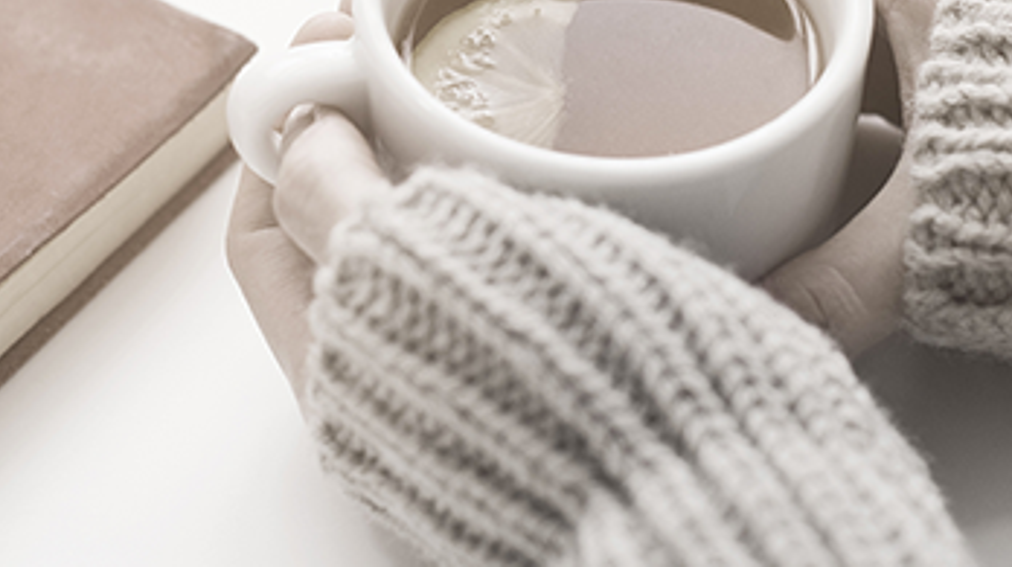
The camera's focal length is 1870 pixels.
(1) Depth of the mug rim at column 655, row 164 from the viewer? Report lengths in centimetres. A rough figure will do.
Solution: I'd say 31 centimetres.
